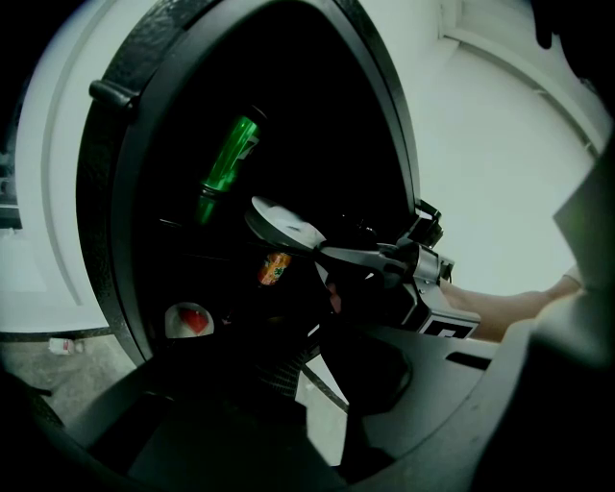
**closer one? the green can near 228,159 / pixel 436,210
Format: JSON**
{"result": "green can near 228,159"}

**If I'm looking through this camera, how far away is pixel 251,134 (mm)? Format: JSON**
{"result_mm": 138}

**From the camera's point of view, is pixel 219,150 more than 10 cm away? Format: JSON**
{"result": true}

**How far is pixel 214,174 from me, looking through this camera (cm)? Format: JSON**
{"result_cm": 14.5}

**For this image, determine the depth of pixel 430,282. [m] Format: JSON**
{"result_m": 0.111}

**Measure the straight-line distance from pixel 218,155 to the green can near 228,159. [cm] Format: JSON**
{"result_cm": 1.3}

